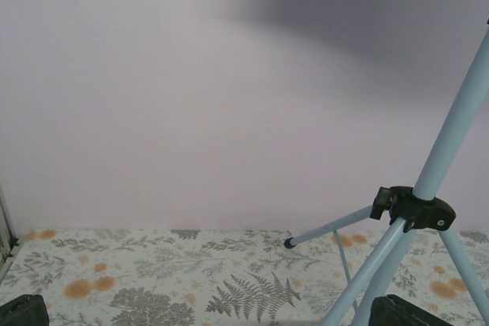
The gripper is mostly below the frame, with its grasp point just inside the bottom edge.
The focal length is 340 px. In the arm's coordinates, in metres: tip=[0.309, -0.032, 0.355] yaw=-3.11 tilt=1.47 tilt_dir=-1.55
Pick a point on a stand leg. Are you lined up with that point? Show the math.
Stand leg: pixel (448, 235)
Where the gripper would land if lowered vertically: below the picture
Error right in the picture ≈ 0.248 m
Error up in the picture ≈ 0.206 m
Picture right, in the arm's axes = (cos(yaw), sin(yaw)) = (cos(-3.11), sin(-3.11)) = (-1.000, -0.032)
Picture up, in the arm's axes = (-sin(yaw), cos(yaw)) = (0.032, -1.000)
Move = error right · picture right + error up · picture up = 0.248 · (-1.000, -0.032) + 0.206 · (0.032, -1.000) = (-0.241, -0.214) m
New position = tip + move = (0.309, -0.032) + (-0.241, -0.214) = (0.068, -0.246) m
Length of the move = √((-0.241)² + (-0.214)²) = 0.322 m
Lined up (within 0.02 m)? 0.322 ≥ 0.02, so no
